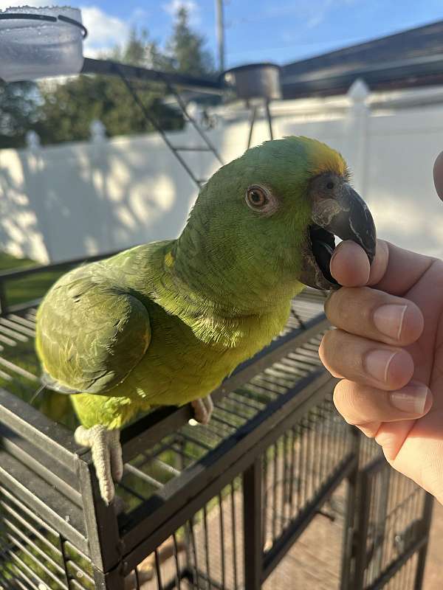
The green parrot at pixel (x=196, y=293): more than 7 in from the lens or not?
Yes
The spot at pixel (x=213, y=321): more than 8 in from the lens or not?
Yes
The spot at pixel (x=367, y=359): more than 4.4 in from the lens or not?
Yes
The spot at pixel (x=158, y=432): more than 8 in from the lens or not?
Yes
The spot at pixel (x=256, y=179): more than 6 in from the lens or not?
Yes
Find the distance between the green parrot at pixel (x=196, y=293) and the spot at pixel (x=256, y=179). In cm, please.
That's roughly 8.0 cm.
